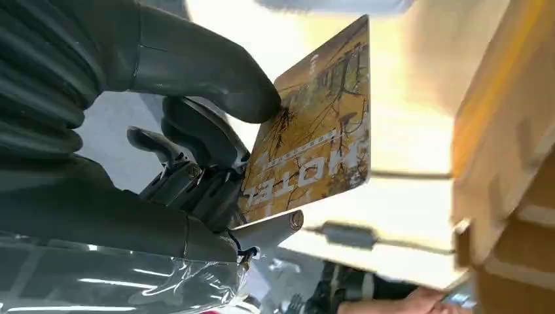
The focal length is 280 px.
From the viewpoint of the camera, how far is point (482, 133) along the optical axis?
145mm

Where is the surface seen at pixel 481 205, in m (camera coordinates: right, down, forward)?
(0.091, 0.021, 0.125)

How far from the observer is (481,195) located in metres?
0.128

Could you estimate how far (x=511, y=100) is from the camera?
0.118m

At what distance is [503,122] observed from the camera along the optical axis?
0.121 meters

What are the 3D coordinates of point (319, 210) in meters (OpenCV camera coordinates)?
(0.062, 0.076, 0.418)

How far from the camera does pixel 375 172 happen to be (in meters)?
0.298

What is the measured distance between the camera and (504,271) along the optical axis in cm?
11.7

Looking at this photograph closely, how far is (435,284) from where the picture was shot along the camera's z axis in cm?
50.7

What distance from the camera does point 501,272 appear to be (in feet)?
0.387

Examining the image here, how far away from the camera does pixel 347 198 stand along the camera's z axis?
0.364 meters

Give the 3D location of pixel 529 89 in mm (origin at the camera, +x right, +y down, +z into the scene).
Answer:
(95, -26, 106)
